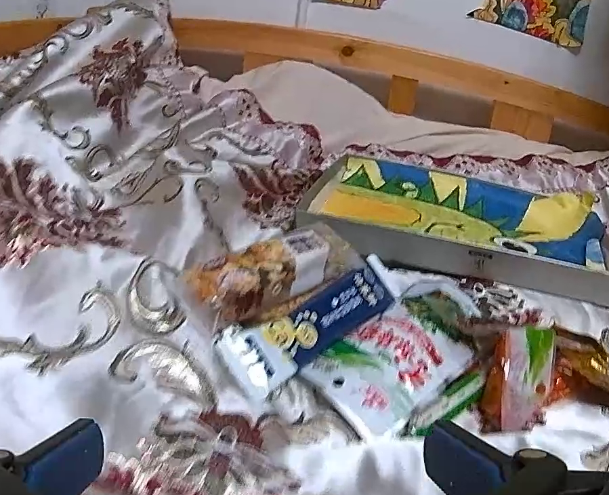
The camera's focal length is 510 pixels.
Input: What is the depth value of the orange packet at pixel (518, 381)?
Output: 0.300m
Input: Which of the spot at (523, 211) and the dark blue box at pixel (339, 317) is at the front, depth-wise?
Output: the dark blue box at pixel (339, 317)
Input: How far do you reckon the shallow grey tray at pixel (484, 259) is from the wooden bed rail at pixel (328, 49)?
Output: 0.529m
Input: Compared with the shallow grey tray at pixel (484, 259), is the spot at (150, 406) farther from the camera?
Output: no
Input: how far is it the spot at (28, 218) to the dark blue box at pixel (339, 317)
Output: 0.239m
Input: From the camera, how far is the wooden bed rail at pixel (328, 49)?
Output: 0.827m
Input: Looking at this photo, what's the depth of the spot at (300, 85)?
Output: 0.789m
